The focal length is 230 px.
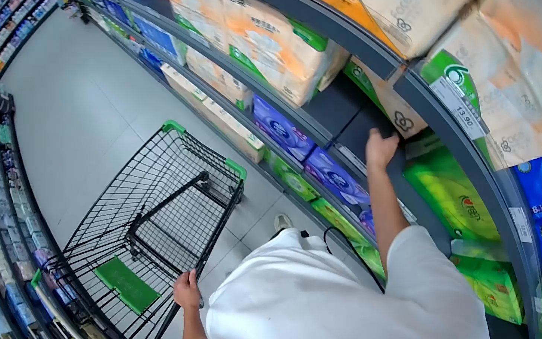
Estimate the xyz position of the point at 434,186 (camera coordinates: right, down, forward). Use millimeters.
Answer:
(434, 36, 492)

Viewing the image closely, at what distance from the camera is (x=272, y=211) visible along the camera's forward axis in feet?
4.703

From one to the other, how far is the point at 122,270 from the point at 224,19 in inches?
38.91

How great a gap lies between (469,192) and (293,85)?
1.651 ft

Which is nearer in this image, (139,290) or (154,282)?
(139,290)

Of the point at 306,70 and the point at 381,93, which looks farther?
the point at 381,93

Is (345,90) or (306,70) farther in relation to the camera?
(345,90)

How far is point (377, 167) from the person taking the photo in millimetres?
448

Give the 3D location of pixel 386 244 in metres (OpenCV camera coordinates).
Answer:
(0.227, 0.141, 0.390)

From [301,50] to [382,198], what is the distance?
12.94 inches

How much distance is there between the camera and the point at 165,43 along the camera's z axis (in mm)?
937

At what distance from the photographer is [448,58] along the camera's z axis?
194 millimetres

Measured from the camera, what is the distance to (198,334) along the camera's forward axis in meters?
0.430

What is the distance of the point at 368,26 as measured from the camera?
0.827 feet

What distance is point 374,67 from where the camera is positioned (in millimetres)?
271

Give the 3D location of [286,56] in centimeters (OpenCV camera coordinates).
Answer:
(3.5, -24.2, 44.8)

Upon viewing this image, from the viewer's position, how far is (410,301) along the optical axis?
0.190 m

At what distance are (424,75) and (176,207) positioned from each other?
103.5cm

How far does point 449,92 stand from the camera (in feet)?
0.702

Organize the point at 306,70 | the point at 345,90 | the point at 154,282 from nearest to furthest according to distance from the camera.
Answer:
the point at 306,70, the point at 345,90, the point at 154,282

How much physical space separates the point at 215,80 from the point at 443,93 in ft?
2.869

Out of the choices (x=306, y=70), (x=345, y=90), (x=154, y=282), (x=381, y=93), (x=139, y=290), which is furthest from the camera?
(x=154, y=282)

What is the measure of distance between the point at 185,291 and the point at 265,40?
0.665 m
